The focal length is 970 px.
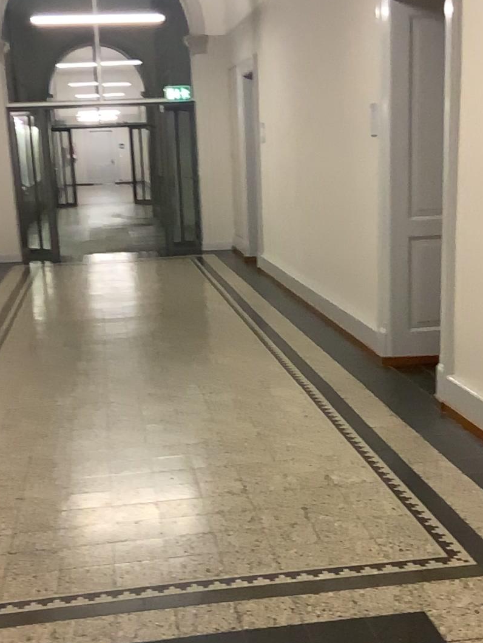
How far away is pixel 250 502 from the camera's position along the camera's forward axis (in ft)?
13.3

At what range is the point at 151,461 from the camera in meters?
4.59

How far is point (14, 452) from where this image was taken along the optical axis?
15.8 ft

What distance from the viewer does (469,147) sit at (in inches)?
187

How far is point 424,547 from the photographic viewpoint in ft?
11.8

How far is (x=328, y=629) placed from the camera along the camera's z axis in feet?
9.93

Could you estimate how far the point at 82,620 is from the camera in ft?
10.3
